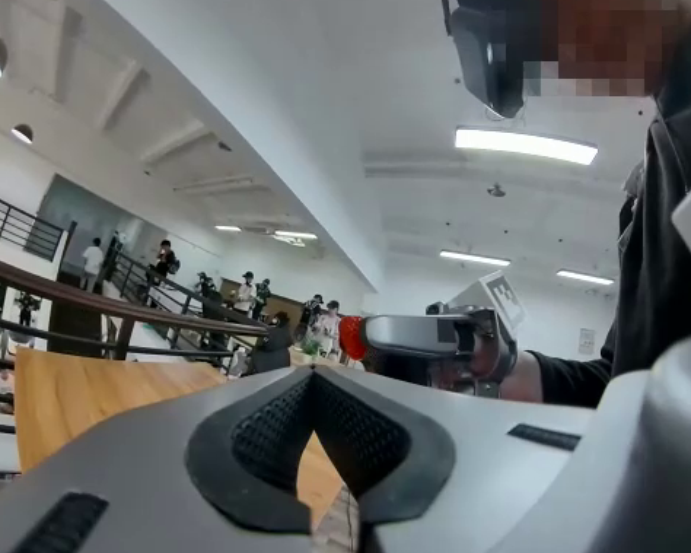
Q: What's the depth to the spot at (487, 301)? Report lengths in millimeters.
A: 219
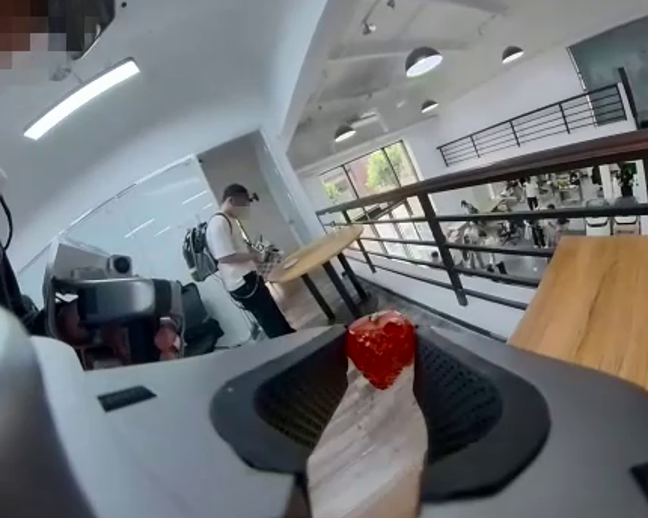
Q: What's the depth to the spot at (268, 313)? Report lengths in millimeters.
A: 1721
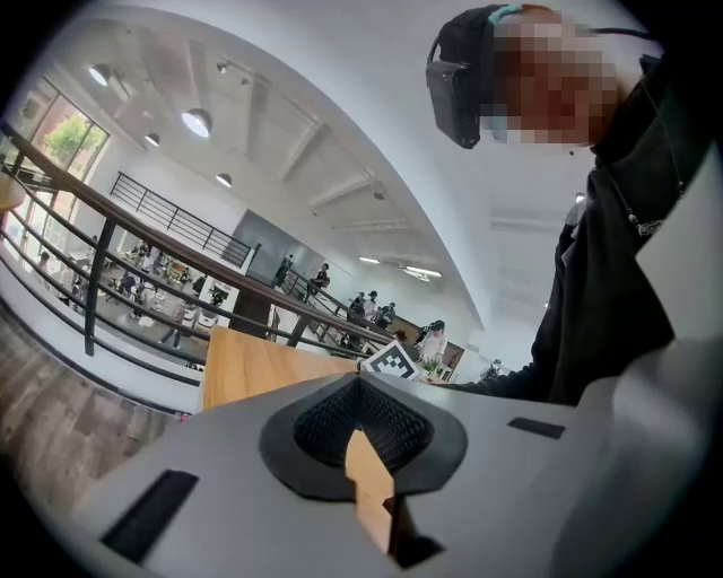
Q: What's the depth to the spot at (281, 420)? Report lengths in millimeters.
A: 62
